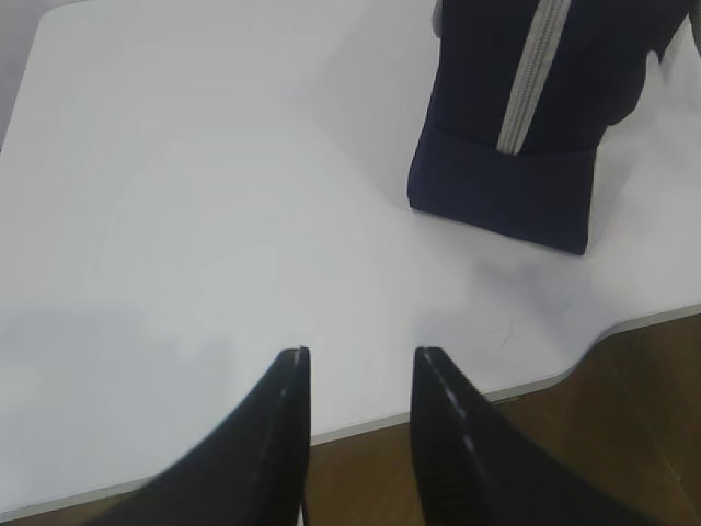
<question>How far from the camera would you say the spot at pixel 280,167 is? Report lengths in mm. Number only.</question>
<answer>484</answer>
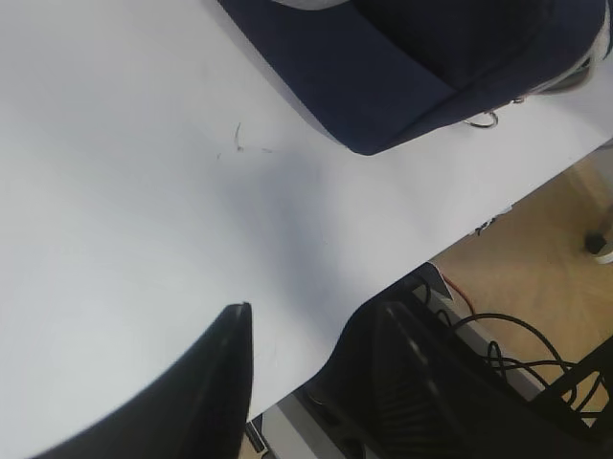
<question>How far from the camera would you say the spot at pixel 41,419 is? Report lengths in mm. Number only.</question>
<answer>316</answer>
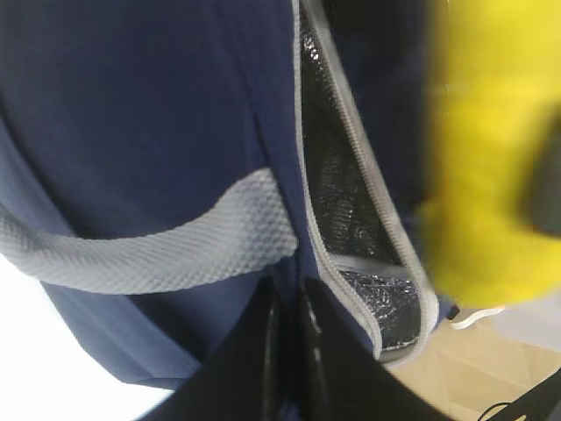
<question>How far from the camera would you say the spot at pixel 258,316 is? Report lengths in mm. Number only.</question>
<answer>94</answer>
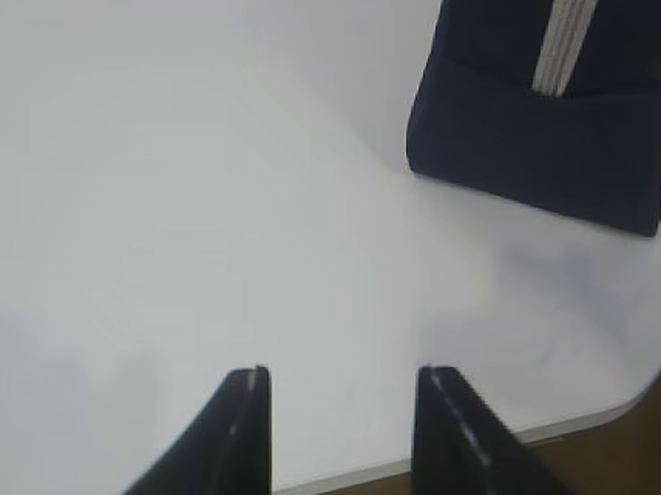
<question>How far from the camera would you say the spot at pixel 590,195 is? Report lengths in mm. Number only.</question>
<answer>388</answer>
